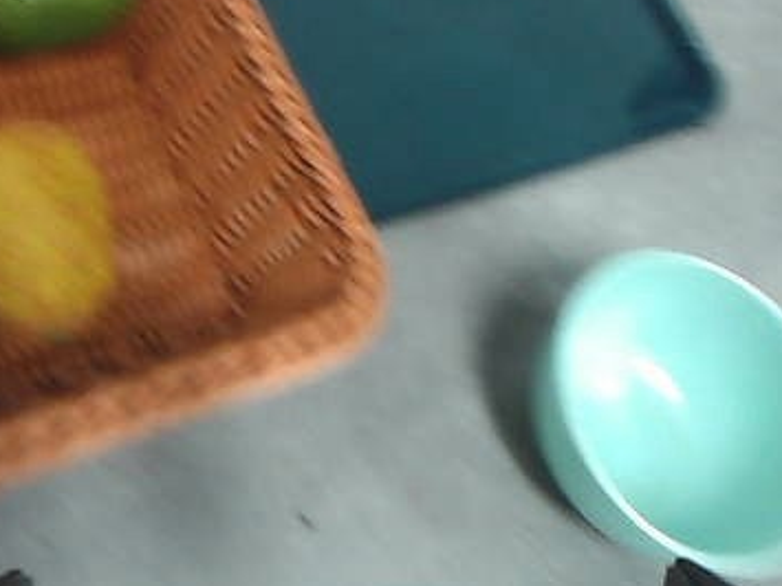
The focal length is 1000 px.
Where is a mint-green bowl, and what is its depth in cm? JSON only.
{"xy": [694, 408], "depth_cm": 43.5}
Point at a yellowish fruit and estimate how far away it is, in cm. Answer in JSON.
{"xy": [27, 230], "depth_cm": 30.1}
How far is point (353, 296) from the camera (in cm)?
32.5
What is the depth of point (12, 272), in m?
0.30
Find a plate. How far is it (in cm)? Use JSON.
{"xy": [459, 23], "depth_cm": 46.7}
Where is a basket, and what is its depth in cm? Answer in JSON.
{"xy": [294, 243], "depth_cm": 34.7}
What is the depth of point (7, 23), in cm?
33.7
